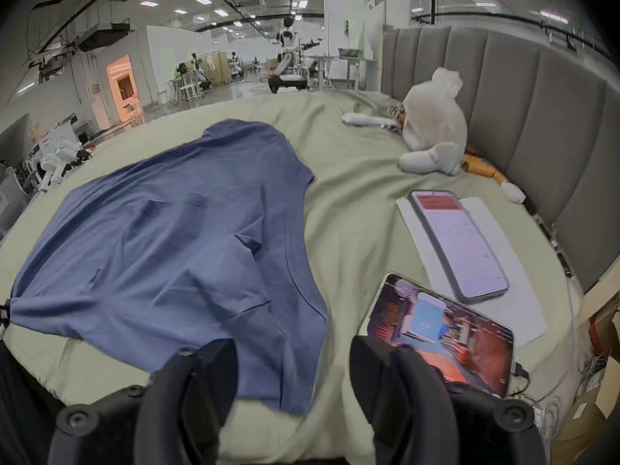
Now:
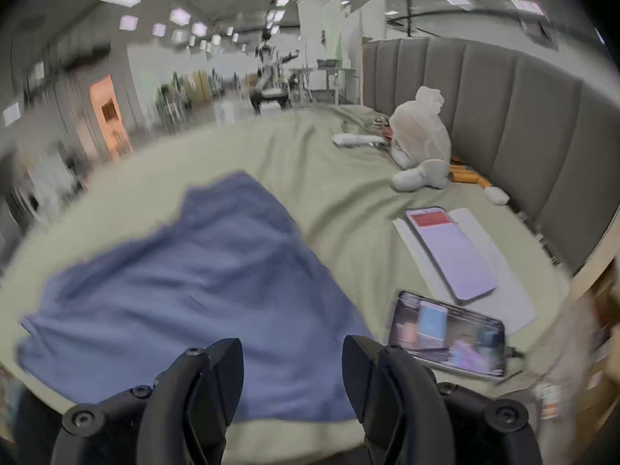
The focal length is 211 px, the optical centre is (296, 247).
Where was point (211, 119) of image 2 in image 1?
[227, 98]
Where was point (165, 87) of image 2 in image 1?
[183, 66]
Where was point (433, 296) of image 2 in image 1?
[432, 287]
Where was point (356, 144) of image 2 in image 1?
[366, 124]
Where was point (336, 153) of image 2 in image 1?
[343, 131]
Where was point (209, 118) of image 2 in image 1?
[225, 98]
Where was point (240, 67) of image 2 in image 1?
[261, 52]
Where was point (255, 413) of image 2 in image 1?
hidden
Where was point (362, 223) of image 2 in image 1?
[359, 199]
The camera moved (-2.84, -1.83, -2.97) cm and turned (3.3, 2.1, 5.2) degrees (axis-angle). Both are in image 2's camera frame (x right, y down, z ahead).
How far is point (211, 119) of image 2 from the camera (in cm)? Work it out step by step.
Match in image 1: (227, 98)
Lens distortion: too large to triangulate
Estimated depth ≈ 361.2 cm
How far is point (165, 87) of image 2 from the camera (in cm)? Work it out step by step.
Match in image 1: (183, 66)
Lens distortion: too large to triangulate
Estimated depth ≈ 401.1 cm
